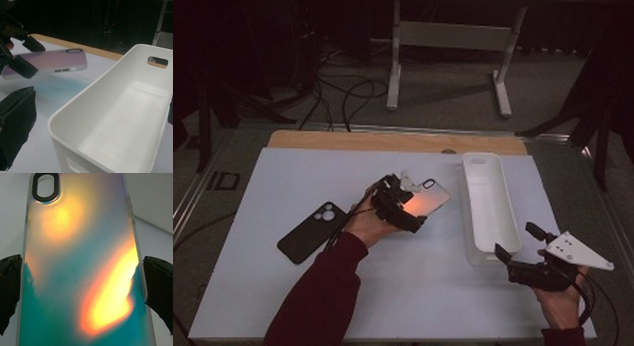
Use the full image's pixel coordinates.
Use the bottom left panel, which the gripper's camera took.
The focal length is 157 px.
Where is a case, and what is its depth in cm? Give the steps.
Pixel: (80, 262)
Endpoints: (23, 259), (141, 259)
Size in the image = 141 - 23 = 118 px
Real size ≈ 6.5 cm
Depth = focal length * real size / size in the image = 157 * 6.5 / 118 = 8.6 cm
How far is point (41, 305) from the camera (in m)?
0.079
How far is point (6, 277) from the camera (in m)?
0.075
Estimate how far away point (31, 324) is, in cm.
7.7
